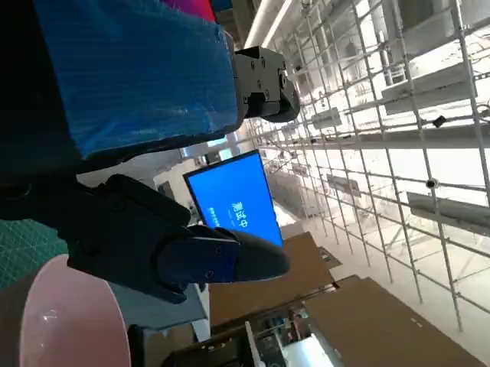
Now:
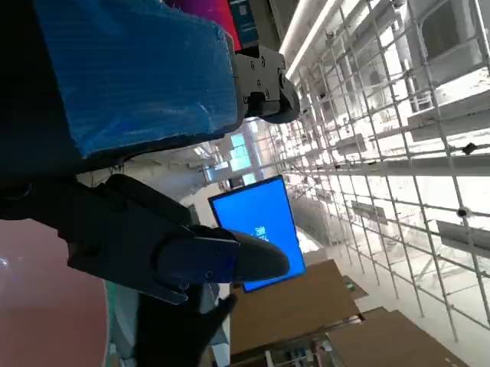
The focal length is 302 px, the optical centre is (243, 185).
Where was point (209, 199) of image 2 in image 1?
[184, 175]
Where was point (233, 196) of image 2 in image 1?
[209, 172]
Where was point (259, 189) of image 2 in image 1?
[236, 165]
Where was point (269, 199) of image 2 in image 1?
[246, 175]
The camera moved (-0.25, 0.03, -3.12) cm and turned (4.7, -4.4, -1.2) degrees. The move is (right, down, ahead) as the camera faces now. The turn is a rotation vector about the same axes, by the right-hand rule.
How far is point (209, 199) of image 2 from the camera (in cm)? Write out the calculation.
Match in image 1: (184, 175)
Lens distortion: small
With the camera's turn undone = (184, 175) rotated by (-4.7, 4.4, 1.2) degrees = (208, 199)
Disparity in x = 208 − 209 = -1 px, too small to triangulate
Depth by eye ≈ 139.9 cm
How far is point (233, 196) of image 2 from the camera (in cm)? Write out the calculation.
Match in image 1: (209, 172)
Lens distortion: small
With the camera's turn undone = (209, 172) rotated by (-4.7, 4.4, 1.2) degrees = (232, 196)
Disparity in x = 232 − 233 = -1 px, too small to triangulate
Depth by eye ≈ 140.8 cm
